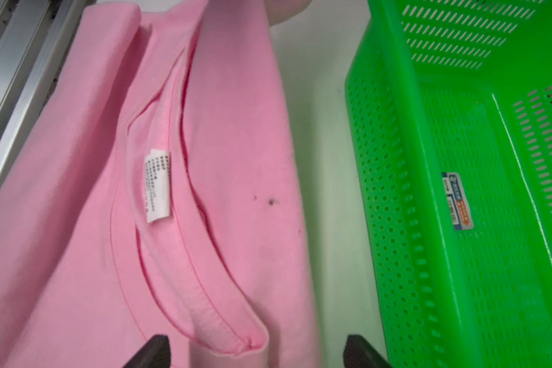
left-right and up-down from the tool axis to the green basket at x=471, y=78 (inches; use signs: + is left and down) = [-9.6, -3.6]
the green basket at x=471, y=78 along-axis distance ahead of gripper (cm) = 24.3
